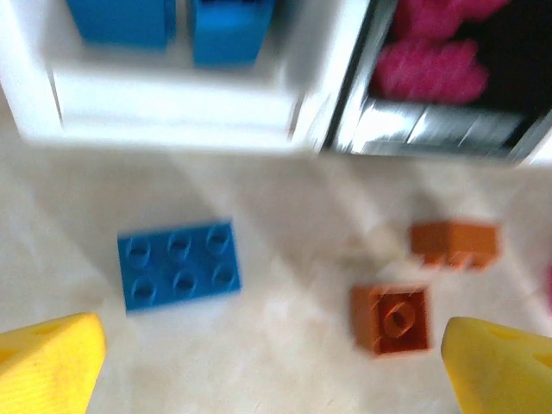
<question>With left and right reversed by mistake, which of the orange lego seen at column 459, row 245 or the shorter blue lego seen at column 188, row 263 would be picked as 'the one on the left'?</question>
<answer>the orange lego</answer>
<question>If a scanner bar swept this photo starting at its right side, which would it pass over later, the shorter blue lego seen at column 188, row 263 or the orange lego seen at column 459, row 245?</question>
<answer>the shorter blue lego</answer>
